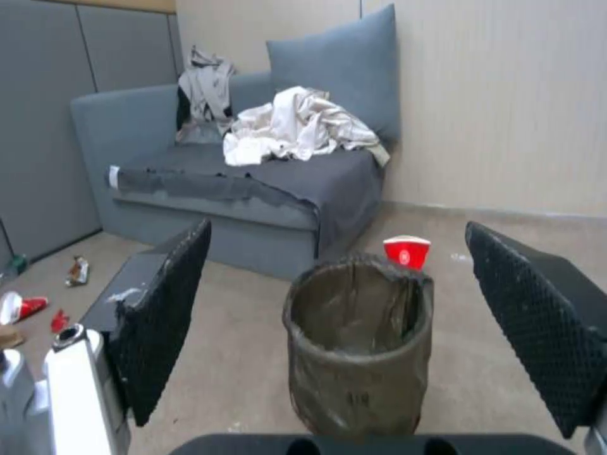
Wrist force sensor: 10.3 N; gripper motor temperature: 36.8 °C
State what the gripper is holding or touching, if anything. The gripper is open and isn't holding anything.
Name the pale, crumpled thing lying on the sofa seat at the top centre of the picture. A piece of clothing or cloth
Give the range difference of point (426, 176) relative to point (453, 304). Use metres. Estimated 0.587 m.
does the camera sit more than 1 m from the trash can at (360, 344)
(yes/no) No
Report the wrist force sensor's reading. 10.3 N
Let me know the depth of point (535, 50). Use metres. That's 1.215 m.
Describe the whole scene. A gripper with dark, textured fingers is open in a room with a blue-grey sofa against the wall. Crumpled clothes or cloths and a large cushion are on the sofa. A lined bin stands on the floor, with a red and white cup behind it and bits of litter off to the left.
